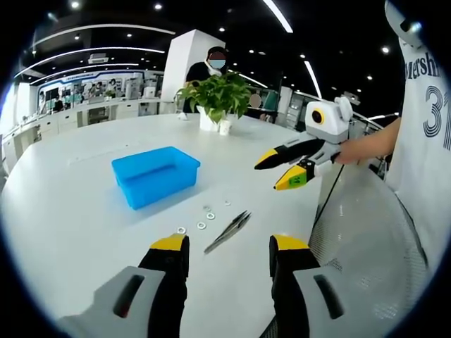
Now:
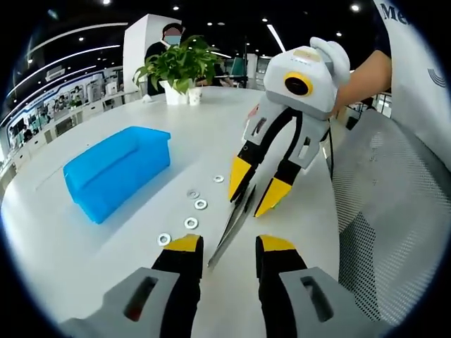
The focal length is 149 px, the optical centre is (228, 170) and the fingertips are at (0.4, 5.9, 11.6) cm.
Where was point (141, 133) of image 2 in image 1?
[177, 155]
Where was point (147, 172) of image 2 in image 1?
[178, 186]
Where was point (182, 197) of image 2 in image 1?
[199, 208]
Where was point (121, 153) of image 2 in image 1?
[158, 164]
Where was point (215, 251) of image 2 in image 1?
[211, 244]
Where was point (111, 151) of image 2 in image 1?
[151, 161]
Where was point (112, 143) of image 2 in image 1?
[153, 155]
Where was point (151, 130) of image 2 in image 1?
[186, 155]
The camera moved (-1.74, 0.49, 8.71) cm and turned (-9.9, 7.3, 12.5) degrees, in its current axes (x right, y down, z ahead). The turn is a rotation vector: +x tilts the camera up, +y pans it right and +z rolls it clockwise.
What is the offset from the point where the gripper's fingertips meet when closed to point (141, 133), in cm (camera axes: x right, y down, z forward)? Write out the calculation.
Match in image 1: (177, 155)
Lens distortion: too large to triangulate
Depth by eye ≈ 23.4 cm
Right of the camera ≈ -15.8 cm
Down from the camera ≈ -6.7 cm
From the fingertips = (right, down, depth) - fingertips = (-15.8, -6.7, 23.4) - (0.4, 5.9, 11.6) = (-16.2, -12.6, 11.8) cm
Between the fingers? no
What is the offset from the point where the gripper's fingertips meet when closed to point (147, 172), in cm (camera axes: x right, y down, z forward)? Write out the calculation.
Match in image 1: (178, 186)
Lens distortion: too large to triangulate
Depth by eye ≈ 19.0 cm
Right of the camera ≈ -11.4 cm
Down from the camera ≈ 0.4 cm
From the fingertips = (right, down, depth) - fingertips = (-11.4, 0.4, 19.0) - (0.4, 5.9, 11.6) = (-11.8, -5.5, 7.4) cm
Between the fingers? no
